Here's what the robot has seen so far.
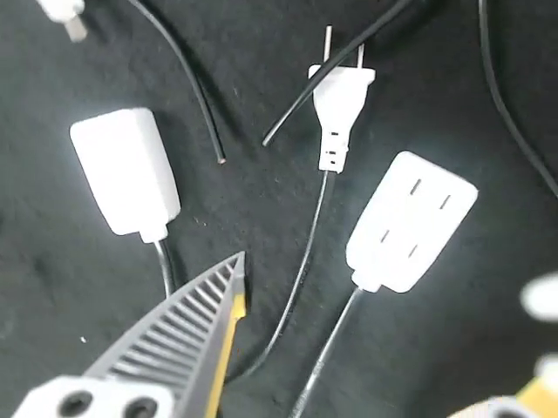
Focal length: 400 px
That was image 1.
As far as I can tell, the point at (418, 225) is fifteen centimetres from the camera.
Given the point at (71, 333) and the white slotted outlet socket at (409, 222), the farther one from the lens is the point at (71, 333).
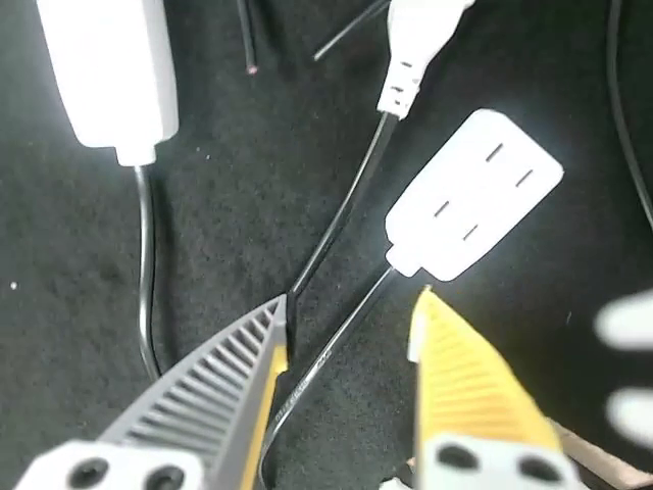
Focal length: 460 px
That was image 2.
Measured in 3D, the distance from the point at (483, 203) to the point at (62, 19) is thirteen centimetres.
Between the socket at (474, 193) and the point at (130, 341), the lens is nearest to the socket at (474, 193).
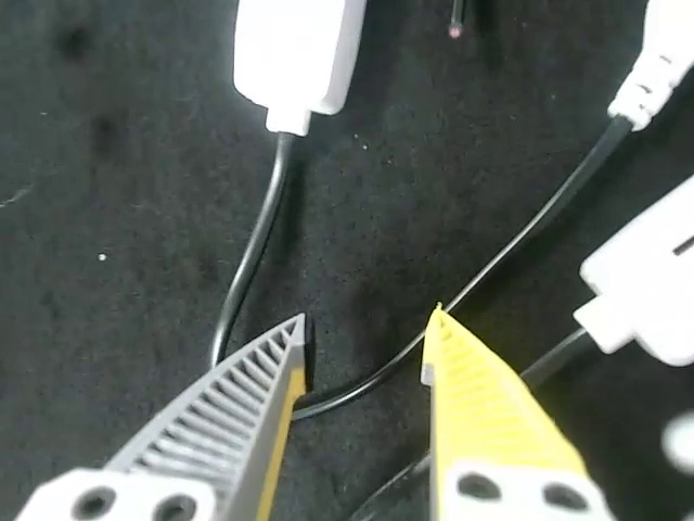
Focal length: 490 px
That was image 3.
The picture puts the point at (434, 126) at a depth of fourteen centimetres.
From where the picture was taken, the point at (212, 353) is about fifteen centimetres away.
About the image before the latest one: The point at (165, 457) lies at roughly seven centimetres from the camera.
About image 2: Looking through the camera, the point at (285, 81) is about fifteen centimetres away.
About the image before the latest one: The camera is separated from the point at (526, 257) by sixteen centimetres.
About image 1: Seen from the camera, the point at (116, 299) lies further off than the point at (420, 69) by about five centimetres.
